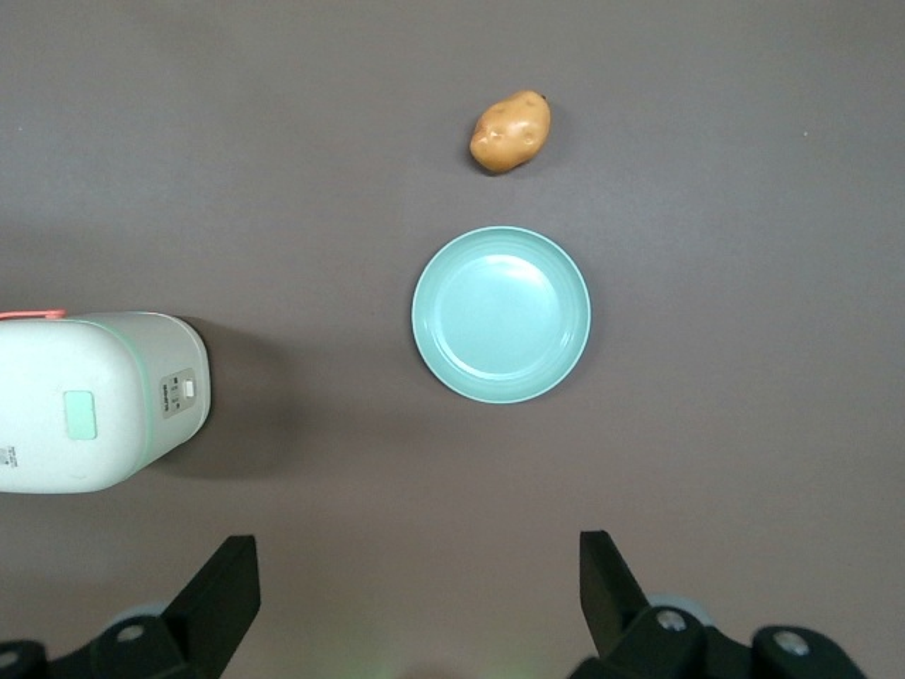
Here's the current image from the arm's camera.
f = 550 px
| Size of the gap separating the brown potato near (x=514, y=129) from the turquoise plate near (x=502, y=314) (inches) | 2 |
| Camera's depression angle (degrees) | 82 |
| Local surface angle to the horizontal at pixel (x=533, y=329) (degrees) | 1 |
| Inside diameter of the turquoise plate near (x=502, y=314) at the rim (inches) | 7 |
